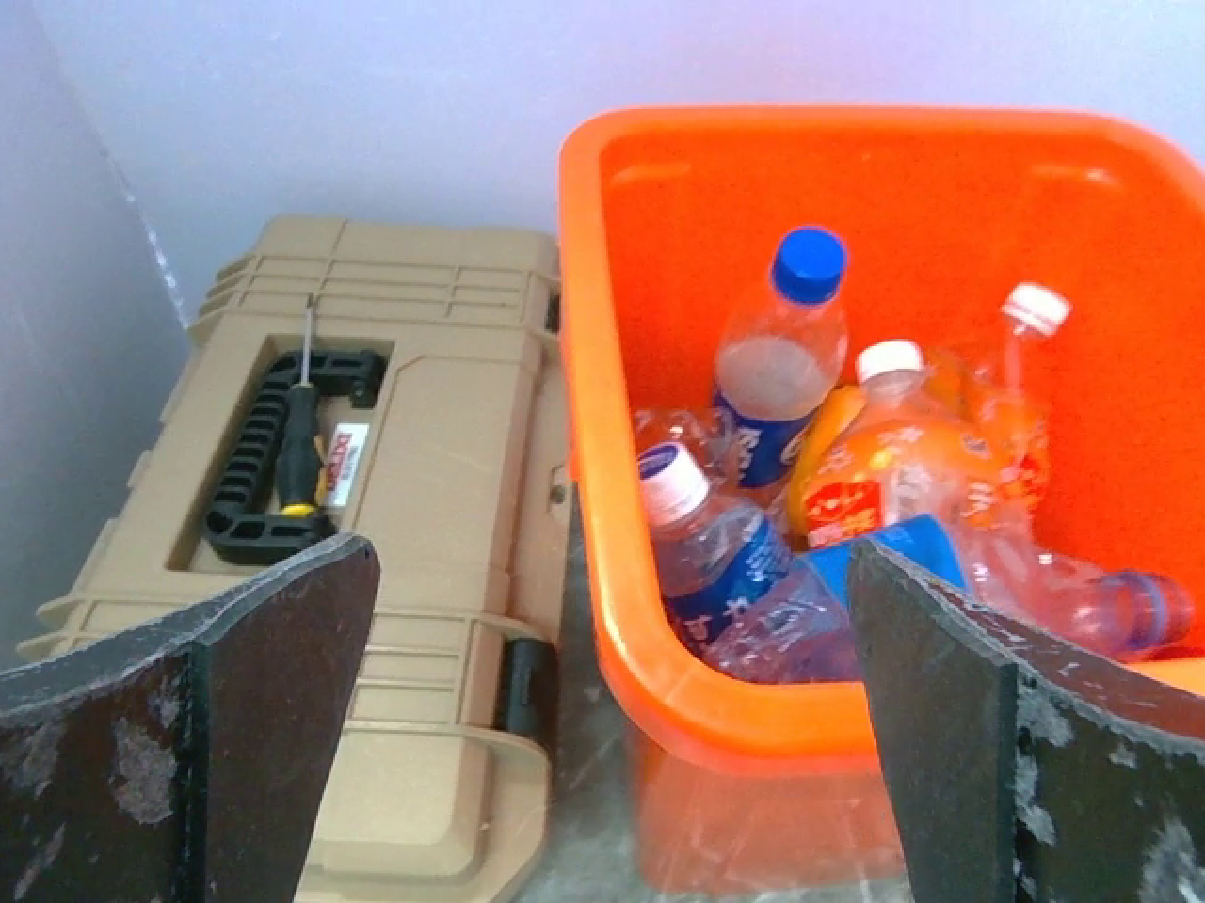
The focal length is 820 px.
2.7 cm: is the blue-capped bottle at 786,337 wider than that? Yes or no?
Yes

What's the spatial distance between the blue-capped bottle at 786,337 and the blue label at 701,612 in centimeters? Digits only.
13.2

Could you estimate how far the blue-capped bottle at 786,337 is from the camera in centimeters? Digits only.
37.3

